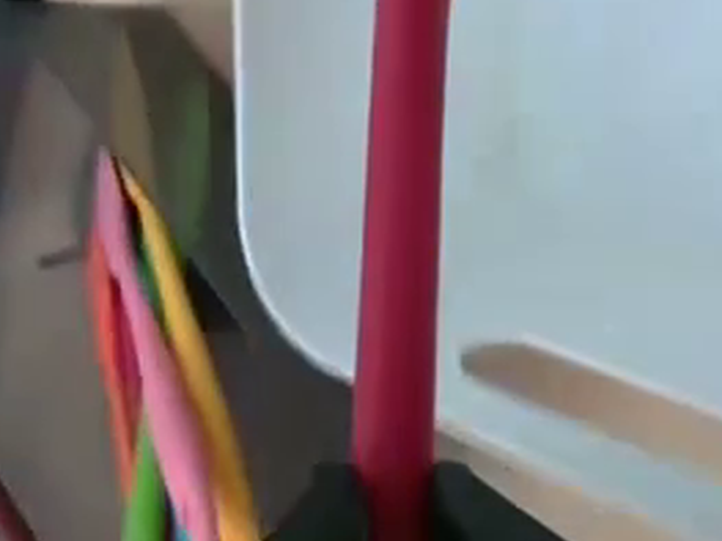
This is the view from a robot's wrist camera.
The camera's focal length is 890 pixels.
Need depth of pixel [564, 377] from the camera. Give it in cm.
23.3 cm
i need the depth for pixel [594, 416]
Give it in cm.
23.0 cm
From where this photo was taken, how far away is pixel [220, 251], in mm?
246 mm
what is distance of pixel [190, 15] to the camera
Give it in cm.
29.5 cm
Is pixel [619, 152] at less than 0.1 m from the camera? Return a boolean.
false
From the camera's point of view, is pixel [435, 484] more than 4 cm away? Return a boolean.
true
